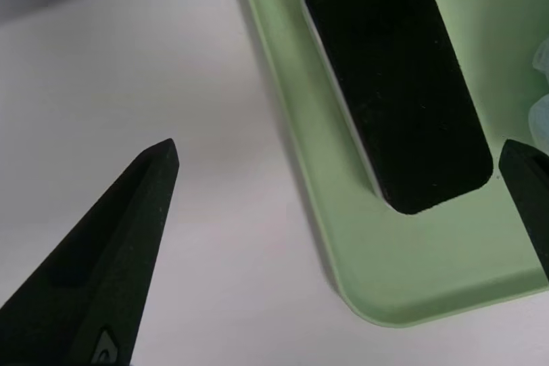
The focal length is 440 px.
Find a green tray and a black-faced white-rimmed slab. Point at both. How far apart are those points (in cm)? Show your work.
Green tray: at (416, 272), depth ≈ 25.0 cm
Black-faced white-rimmed slab: at (395, 68), depth ≈ 20.1 cm
Offset across the image ≈ 10.8 cm
Depth offset = 25.0 − 20.1 = 4.9 cm
Distance = √(offset across the image² + depth offset²) = √(10.8² + 4.9²) = 11.9 cm
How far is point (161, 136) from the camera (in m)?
0.245
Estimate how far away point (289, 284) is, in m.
0.256
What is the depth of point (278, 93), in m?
0.236
